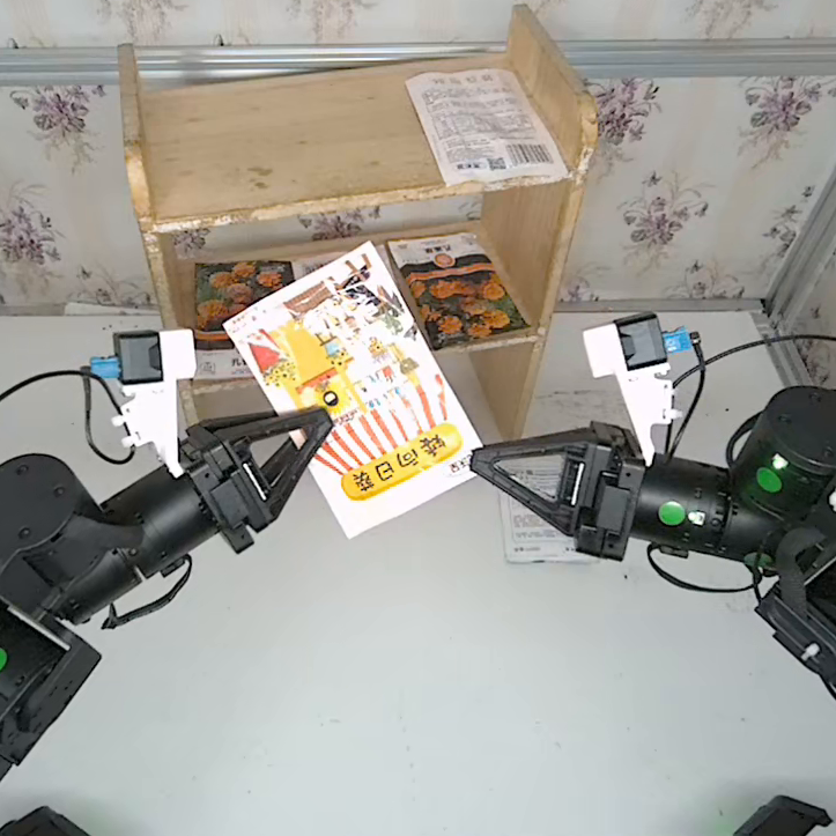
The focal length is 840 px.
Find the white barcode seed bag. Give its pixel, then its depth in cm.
(474, 121), 78.2 cm
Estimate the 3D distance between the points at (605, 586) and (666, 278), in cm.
51.9
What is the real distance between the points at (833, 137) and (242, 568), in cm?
90.2
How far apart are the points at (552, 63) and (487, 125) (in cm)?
8.0
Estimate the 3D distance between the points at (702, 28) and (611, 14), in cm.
11.1
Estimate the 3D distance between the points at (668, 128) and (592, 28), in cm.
18.5
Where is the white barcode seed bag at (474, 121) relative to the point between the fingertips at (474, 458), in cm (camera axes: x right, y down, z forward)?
3.2, -29.3, 21.7
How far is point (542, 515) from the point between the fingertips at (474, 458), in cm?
5.8
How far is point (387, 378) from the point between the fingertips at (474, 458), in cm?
7.9
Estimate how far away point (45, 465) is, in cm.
45.9
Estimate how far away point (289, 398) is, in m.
0.57
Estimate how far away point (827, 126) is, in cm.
105.1
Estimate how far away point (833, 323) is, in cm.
117.4
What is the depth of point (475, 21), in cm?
96.7
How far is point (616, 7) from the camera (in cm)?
95.4
